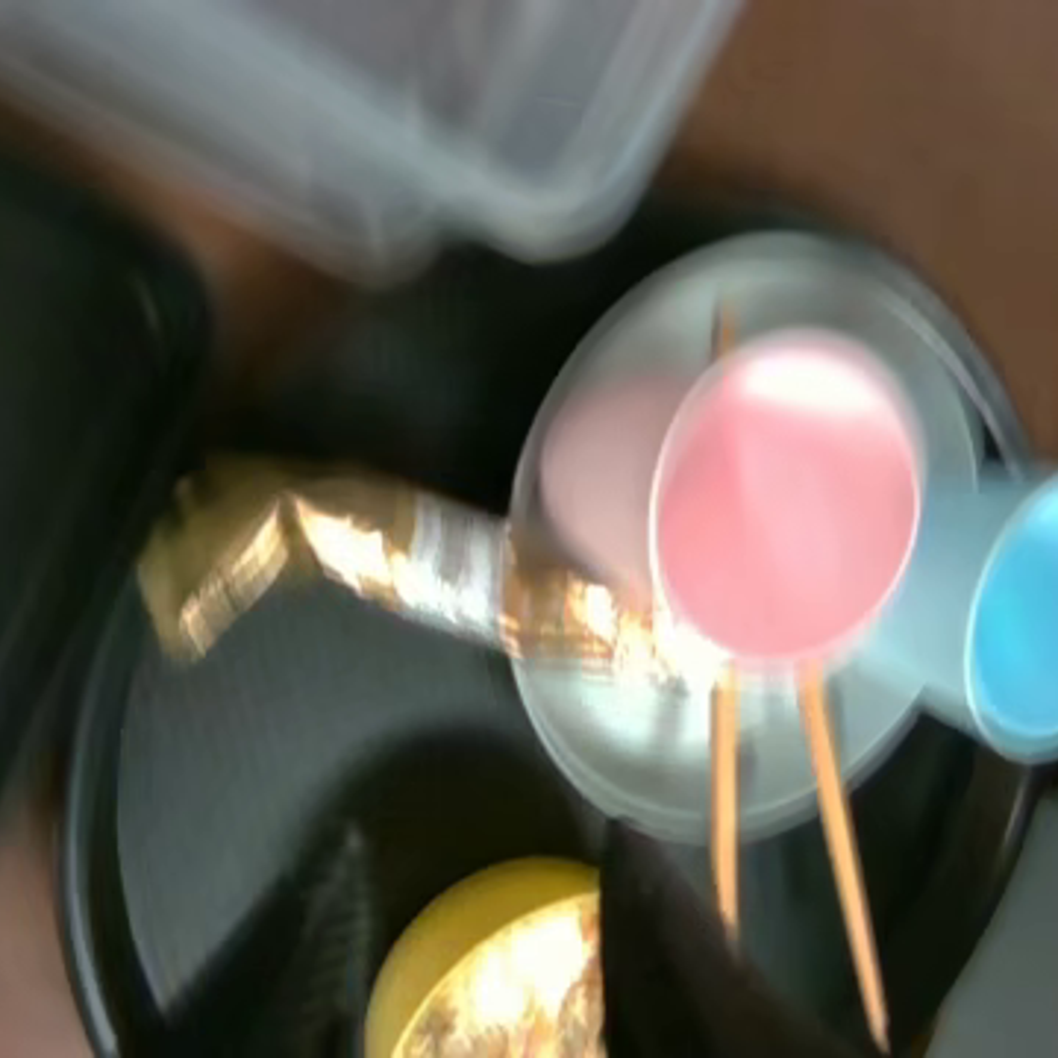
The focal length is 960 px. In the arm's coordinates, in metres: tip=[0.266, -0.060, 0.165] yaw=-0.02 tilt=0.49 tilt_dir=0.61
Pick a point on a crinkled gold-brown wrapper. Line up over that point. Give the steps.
Crinkled gold-brown wrapper: at (274, 524)
Spot straight below the gripper: (248, 578)
Offset right in the picture: about 0.007 m
Offset up in the picture: about 0.012 m
Picture right, in the arm's axes = (cos(yaw), sin(yaw)) = (cos(-0.02), sin(-0.02)) = (1.000, -0.020)
Picture up, in the arm's axes = (-sin(yaw), cos(yaw)) = (0.020, 1.000)
Move = offset right * picture right + offset up * picture up = 0.007 * (1.000, -0.020) + 0.012 * (0.020, 1.000) = (0.007, 0.012) m
New position = tip + move = (0.266, -0.060) + (0.007, 0.012) = (0.273, -0.048) m
Distance to move = sqrt(0.007^2 + 0.012^2) = 0.014 m
Lined up already (within 0.02 m)? 0.014 < 0.02, so yes
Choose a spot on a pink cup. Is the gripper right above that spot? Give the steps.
Pink cup: at (786, 486)
Spot straight below the gripper: (248, 578)
Offset right in the picture: about 0.125 m
Offset up in the picture: about 0.020 m
Picture right, in the arm's axes = (cos(yaw), sin(yaw)) = (cos(-0.02), sin(-0.02)) = (1.000, -0.020)
Picture up, in the arm's axes = (-sin(yaw), cos(yaw)) = (0.020, 1.000)
Move = offset right * picture right + offset up * picture up = 0.125 * (1.000, -0.020) + 0.020 * (0.020, 1.000) = (0.125, 0.018) m
New position = tip + move = (0.266, -0.060) + (0.125, 0.018) = (0.391, -0.042) m
Distance to move = sqrt(0.125^2 + 0.018^2) = 0.126 m
Lined up (within 0.02 m)? 0.126 >= 0.02, so no
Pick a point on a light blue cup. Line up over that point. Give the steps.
Light blue cup: at (1006, 633)
Spot straight below the gripper: (248, 578)
Offset right in the picture: about 0.222 m
Offset up in the picture: about -0.030 m
Picture right, in the arm's axes = (cos(yaw), sin(yaw)) = (cos(-0.02), sin(-0.02)) = (1.000, -0.020)
Picture up, in the arm's axes = (-sin(yaw), cos(yaw)) = (0.020, 1.000)
Move = offset right * picture right + offset up * picture up = 0.222 * (1.000, -0.020) + (-0.030) * (0.020, 1.000) = (0.221, -0.034) m
New position = tip + move = (0.266, -0.060) + (0.221, -0.034) = (0.487, -0.094) m
Distance to move = sqrt(0.221^2 + (-0.034)^2) = 0.224 m
Lined up already (within 0.02 m)? 0.224 >= 0.02, so no
